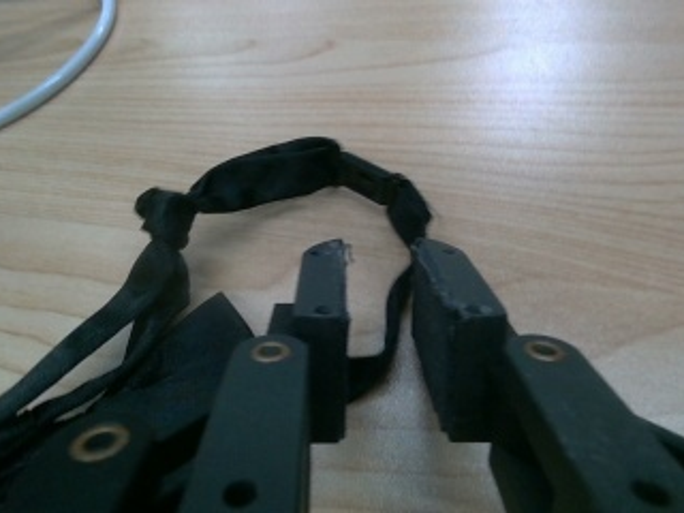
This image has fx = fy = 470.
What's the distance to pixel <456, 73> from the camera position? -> 6.4 in
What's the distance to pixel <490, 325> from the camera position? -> 2.8 in
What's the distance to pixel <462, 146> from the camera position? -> 5.7 in
